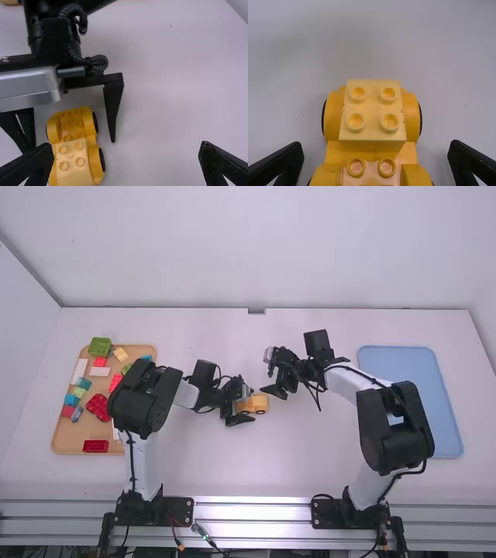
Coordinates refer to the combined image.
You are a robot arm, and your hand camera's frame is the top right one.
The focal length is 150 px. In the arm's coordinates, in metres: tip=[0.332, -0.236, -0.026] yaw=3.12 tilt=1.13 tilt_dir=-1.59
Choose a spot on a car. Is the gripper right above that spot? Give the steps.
Car: pixel (371, 146)
Spot straight below the gripper: (376, 149)
Error right in the image ≈ -0.002 m
Error up in the image ≈ -0.005 m
Image right, in the arm's axes = (cos(yaw), sin(yaw)) = (cos(3.12), sin(3.12)) = (-1.000, 0.022)
Image up, in the arm's axes = (-sin(yaw), cos(yaw)) = (-0.022, -1.000)
Move = error right × image right + error up × image up = -0.002 × (-1.000, 0.022) + (-0.005) × (-0.022, -1.000) = (0.002, 0.005) m
New position = tip + move = (0.332, -0.236) + (0.002, 0.005) = (0.334, -0.231) m
Distance to move = √(0.002² + 0.005²) = 0.005 m
Lined up (within 0.02 m)? 0.005 < 0.02, so yes
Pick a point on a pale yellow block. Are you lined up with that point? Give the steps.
Pale yellow block: pixel (372, 110)
Spot straight below the gripper: (376, 149)
Error right in the image ≈ -0.001 m
Error up in the image ≈ 0.011 m
Image right, in the arm's axes = (cos(yaw), sin(yaw)) = (cos(3.12), sin(3.12)) = (-1.000, 0.022)
Image up, in the arm's axes = (-sin(yaw), cos(yaw)) = (-0.022, -1.000)
Move = error right × image right + error up × image up = -0.001 × (-1.000, 0.022) + 0.011 × (-0.022, -1.000) = (0.001, -0.011) m
New position = tip + move = (0.332, -0.236) + (0.001, -0.011) = (0.333, -0.247) m
Distance to move = √(0.001² + (-0.011)²) = 0.011 m
Lined up (within 0.02 m)? 0.011 < 0.02, so yes
